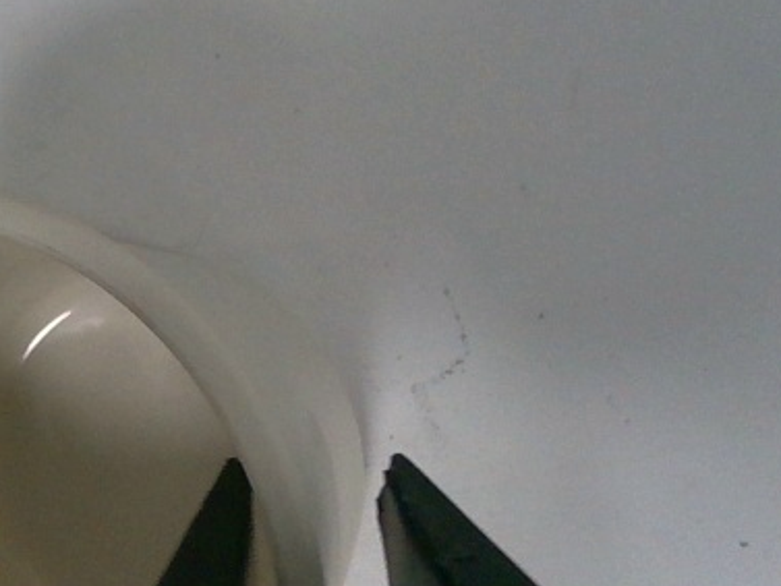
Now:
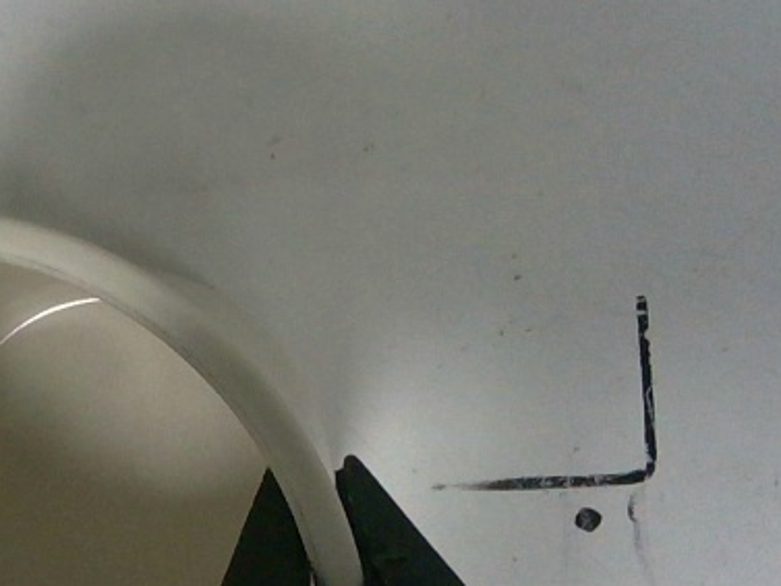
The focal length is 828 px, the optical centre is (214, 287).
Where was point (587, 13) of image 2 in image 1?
[25, 82]
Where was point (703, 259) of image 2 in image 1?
[175, 253]
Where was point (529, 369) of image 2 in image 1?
[74, 394]
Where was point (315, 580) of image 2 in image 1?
on the gripper
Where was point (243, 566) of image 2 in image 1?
on the gripper
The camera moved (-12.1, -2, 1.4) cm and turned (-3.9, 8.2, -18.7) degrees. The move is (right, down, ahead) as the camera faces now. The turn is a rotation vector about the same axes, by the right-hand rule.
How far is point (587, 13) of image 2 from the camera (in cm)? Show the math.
Same point in image 1: (25, 82)
Lens distortion: small
With the camera's turn undone = (25, 82) rotated by (3.9, -8.2, 18.7) degrees = (-17, -60)
Disparity in x = -17 - 587 = -604 px
Pixels from centre = -17 - 214 = -231 px
Depth = (focal length * move right - pixels from centre * move ahead) / disparity = (828 * (-12.1) - (-231) * 1.4) / (-604) = (-10018.8 - (-323.4)) / (-604) = -9695.4 / (-604) = 16.1 cm
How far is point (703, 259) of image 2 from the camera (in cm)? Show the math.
Same point in image 1: (175, 253)
Lens distortion: small
With the camera's turn undone = (175, 253) rotated by (3.9, -8.2, 18.7) degrees = (79, 166)
Disparity in x = 79 - 703 = -624 px
Pixels from centre = 79 - 214 = -135 px
Depth = (focal length * move right - pixels from centre * move ahead) / disparity = (828 * (-12.1) - (-135) * 1.4) / (-624) = (-10018.8 - (-189)) / (-624) = -9829.8 / (-624) = 15.8 cm
